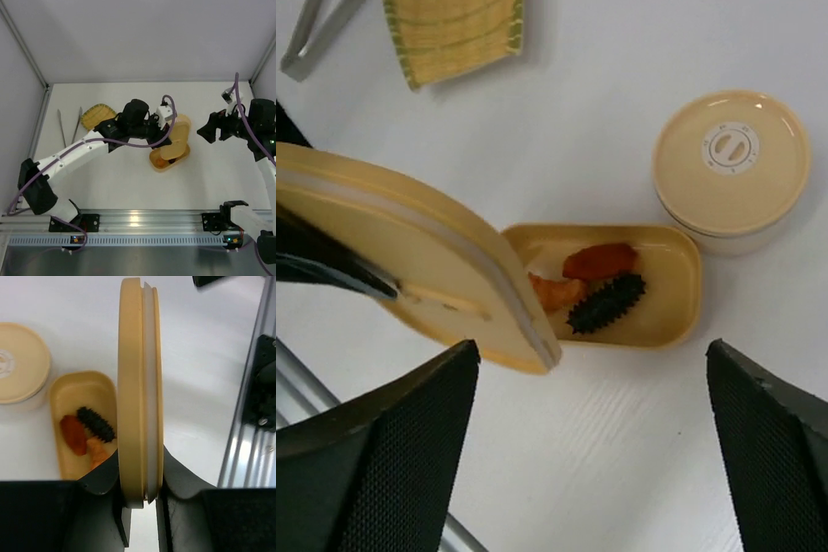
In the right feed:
The lateral move that lines the hand up with the round bowl at (732, 169) is 102 millimetres right.
Along the gripper's pointing direction, the round bowl at (732, 169) lies ahead of the fingertips by 214 millimetres.
